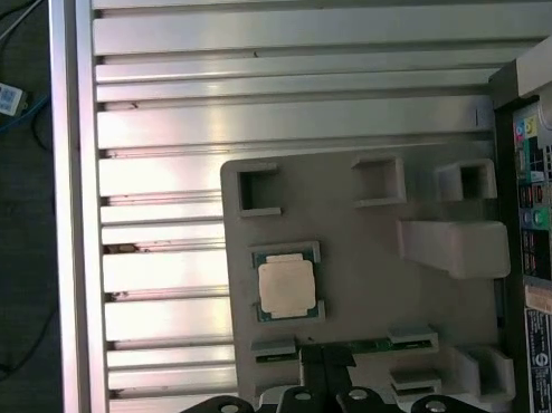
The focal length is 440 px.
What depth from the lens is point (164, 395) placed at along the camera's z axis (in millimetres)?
372

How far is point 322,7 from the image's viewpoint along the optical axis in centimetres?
37.1

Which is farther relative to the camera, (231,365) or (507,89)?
(231,365)

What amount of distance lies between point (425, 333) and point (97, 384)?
0.267 m

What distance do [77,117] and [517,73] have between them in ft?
1.146

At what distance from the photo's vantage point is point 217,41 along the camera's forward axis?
372mm

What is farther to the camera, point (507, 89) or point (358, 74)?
point (358, 74)

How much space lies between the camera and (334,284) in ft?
1.186

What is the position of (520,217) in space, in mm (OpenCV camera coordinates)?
(197, 9, 347)

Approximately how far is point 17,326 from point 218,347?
3.478ft

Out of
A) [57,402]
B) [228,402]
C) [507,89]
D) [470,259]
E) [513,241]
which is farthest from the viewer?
[57,402]

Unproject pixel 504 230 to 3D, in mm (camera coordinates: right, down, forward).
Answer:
(118, 12, 222)

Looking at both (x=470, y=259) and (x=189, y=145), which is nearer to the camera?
(x=470, y=259)

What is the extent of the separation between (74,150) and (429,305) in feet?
1.055

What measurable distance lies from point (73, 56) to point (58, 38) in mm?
18

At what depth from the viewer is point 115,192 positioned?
37.3cm

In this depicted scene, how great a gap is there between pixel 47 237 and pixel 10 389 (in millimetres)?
414

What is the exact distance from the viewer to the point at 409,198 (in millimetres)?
360

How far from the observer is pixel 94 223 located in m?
0.372

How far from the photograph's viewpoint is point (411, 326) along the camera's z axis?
0.360m

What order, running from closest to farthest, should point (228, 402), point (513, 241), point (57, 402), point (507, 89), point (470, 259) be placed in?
1. point (228, 402)
2. point (470, 259)
3. point (507, 89)
4. point (513, 241)
5. point (57, 402)

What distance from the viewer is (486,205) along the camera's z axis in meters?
0.360

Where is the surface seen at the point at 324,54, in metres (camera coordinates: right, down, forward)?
(0.041, -0.129, 0.370)
